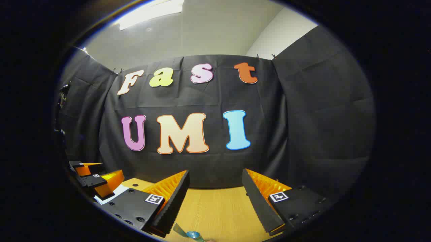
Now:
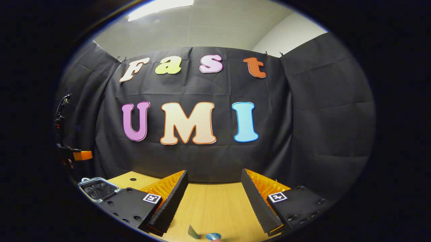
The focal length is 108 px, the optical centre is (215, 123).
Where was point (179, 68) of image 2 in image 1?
[171, 80]
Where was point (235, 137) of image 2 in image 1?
[227, 146]
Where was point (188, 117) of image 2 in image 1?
[181, 128]
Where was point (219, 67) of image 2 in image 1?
[209, 76]
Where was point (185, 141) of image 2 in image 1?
[179, 150]
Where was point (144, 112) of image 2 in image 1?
[141, 124]
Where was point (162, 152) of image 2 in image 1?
[160, 161]
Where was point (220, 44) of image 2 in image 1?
[212, 51]
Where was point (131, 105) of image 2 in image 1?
[129, 118]
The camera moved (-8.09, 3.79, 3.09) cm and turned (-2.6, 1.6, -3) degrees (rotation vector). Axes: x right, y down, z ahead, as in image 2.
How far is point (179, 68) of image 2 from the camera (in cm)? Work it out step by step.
Same point in image 1: (171, 80)
Lens distortion: too large to triangulate
Depth by eye ≈ 75.4 cm
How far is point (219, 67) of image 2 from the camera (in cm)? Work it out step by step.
Same point in image 1: (209, 76)
Lens distortion: too large to triangulate
Depth by eye ≈ 80.8 cm
